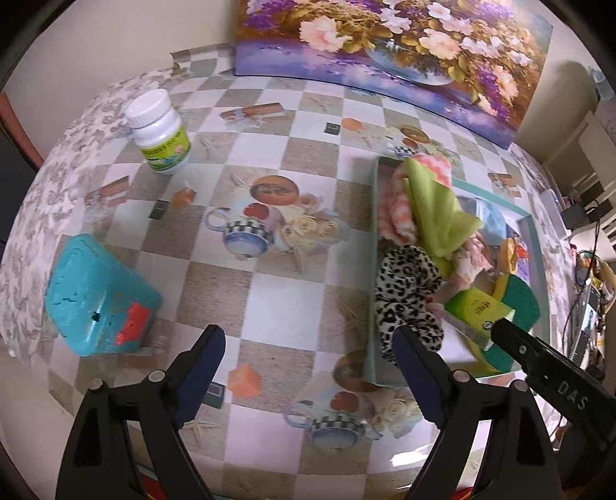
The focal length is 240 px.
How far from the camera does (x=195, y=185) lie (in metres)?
0.241

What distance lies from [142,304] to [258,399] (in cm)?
12.9

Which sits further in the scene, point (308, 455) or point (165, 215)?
point (165, 215)

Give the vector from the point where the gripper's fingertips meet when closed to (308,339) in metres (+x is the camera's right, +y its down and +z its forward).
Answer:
(0.001, 0.031, 0.069)

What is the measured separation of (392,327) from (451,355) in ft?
0.368

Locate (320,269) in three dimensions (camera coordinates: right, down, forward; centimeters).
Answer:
(1.3, 0.5, 22.1)

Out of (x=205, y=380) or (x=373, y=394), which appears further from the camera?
(x=373, y=394)

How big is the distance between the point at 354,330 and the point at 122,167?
0.376m

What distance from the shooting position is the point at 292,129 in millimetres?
280

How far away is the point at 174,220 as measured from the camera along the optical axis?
0.225m

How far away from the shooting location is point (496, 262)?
217 mm

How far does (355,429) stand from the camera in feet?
0.573

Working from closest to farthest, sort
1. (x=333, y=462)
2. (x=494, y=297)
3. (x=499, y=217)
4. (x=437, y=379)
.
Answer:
(x=437, y=379) < (x=333, y=462) < (x=494, y=297) < (x=499, y=217)

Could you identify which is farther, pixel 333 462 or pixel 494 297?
pixel 494 297

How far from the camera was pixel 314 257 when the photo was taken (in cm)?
22.5

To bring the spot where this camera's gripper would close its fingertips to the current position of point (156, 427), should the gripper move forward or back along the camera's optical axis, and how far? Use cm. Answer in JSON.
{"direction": "back", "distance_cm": 8.6}

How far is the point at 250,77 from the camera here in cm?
32.8

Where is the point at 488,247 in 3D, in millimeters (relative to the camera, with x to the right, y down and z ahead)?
(223, -21, 226)

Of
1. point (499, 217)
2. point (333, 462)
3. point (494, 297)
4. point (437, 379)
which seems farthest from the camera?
point (499, 217)

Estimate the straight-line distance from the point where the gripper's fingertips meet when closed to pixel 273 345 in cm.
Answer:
8.0

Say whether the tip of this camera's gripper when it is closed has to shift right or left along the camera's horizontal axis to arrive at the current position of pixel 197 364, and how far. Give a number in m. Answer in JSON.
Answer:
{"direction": "left", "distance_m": 0.041}

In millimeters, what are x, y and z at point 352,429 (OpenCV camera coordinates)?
(41, 150, 174)

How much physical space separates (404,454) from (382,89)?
53.4cm

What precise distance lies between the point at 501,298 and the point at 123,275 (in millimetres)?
345

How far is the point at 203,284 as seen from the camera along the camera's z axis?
0.207 m

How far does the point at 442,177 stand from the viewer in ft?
0.690

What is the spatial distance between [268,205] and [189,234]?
0.290ft
